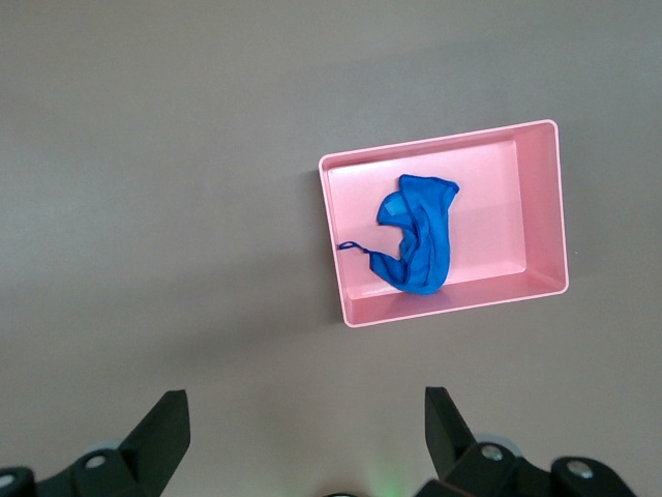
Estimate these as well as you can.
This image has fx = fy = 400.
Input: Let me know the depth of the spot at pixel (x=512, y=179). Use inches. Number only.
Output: 24.9
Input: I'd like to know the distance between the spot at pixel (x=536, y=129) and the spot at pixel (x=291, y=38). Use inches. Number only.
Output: 15.0
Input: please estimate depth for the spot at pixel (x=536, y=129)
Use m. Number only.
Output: 0.560
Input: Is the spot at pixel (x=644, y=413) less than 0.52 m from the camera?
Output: no
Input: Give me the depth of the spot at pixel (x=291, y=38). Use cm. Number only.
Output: 59.8
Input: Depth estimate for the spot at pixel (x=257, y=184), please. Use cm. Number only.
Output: 63.1
